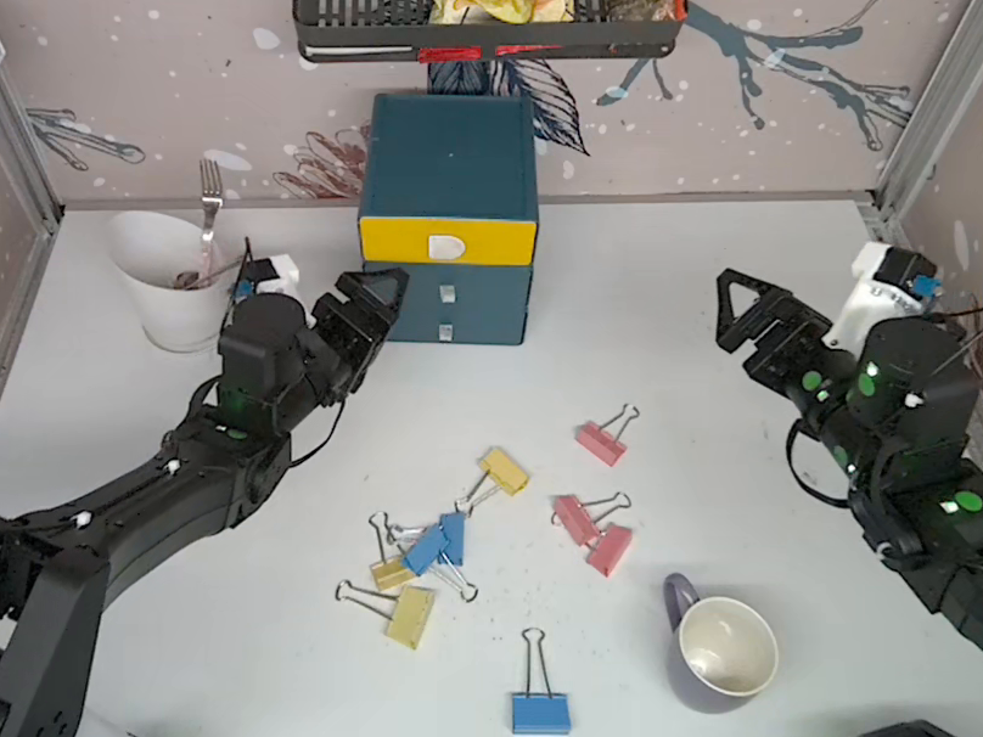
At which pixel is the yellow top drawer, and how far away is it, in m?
(378, 240), 0.932 m
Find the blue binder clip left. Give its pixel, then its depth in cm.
(432, 540), 90.5 cm
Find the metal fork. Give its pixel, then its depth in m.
(212, 172), 1.034 m
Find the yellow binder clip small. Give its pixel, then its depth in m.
(389, 568), 0.901 m
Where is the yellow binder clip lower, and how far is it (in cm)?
(410, 613), 85.9 cm
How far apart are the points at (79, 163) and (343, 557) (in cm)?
67.8
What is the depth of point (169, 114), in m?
1.171
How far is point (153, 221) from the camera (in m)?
1.025
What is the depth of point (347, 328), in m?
0.774
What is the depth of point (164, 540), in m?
0.567
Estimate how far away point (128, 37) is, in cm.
108.7
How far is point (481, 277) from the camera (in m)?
0.979
